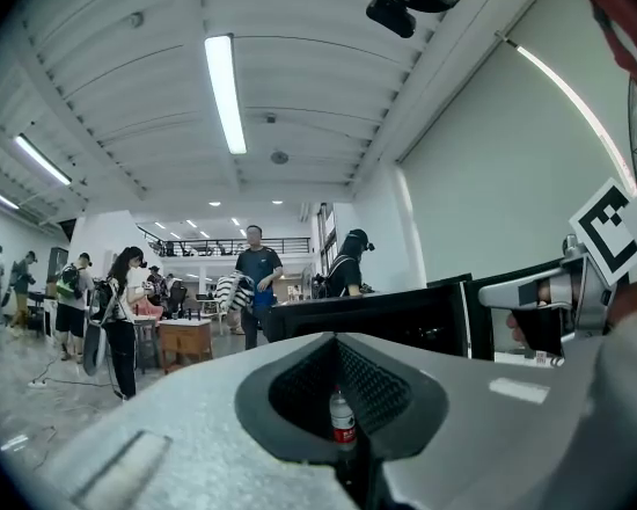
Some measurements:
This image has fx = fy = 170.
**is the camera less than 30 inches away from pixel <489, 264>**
no

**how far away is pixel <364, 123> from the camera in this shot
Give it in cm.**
167.0 centimetres

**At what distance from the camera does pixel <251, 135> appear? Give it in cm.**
173.3 centimetres

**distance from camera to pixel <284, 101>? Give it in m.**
1.368 metres

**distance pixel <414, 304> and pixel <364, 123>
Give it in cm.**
215.3 centimetres

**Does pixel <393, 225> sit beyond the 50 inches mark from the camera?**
yes

